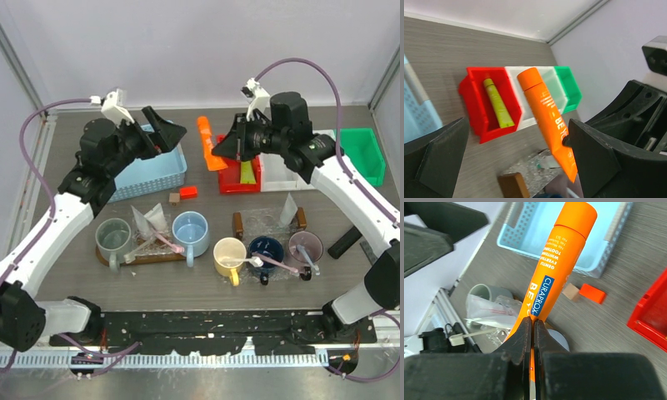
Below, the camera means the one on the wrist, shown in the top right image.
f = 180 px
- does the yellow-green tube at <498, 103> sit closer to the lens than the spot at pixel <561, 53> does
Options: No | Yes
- Yes
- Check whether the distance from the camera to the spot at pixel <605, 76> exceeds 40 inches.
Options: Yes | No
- No
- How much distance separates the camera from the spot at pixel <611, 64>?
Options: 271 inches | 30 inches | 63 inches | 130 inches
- 30 inches
